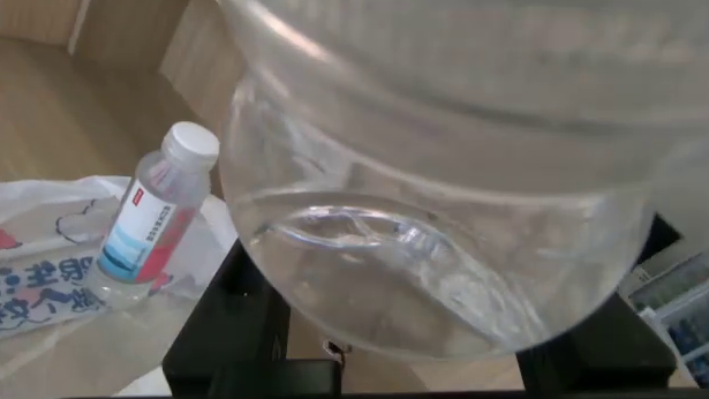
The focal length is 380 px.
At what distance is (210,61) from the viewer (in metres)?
0.631

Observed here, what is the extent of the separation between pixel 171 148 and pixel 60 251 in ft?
0.628

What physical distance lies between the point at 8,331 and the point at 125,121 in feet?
1.104

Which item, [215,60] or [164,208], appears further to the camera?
[215,60]

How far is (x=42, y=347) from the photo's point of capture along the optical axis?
0.306m

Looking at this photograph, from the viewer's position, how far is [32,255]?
346 mm

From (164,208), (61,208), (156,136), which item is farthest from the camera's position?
(156,136)

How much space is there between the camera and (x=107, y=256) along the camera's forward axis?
326mm

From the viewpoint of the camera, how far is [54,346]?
0.312 m

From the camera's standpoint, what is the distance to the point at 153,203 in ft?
0.958

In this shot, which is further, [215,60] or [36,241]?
[215,60]

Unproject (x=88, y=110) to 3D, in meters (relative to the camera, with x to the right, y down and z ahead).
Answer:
(-0.368, -0.124, 0.518)

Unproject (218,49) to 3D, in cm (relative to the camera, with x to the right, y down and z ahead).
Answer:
(-22.4, -24.8, 61.9)

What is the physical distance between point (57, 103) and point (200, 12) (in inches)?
10.67

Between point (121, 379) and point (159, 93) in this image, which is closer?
point (121, 379)

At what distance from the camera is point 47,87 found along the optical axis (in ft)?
1.639

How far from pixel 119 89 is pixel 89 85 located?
0.043 meters

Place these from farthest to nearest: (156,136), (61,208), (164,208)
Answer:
(156,136)
(61,208)
(164,208)

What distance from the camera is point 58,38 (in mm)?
557

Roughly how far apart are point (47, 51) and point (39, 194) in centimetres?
32.3

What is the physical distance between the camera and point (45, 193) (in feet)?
1.159

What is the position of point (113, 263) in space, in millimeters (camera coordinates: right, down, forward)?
(-210, 56, 327)

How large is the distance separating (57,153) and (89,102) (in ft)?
0.419
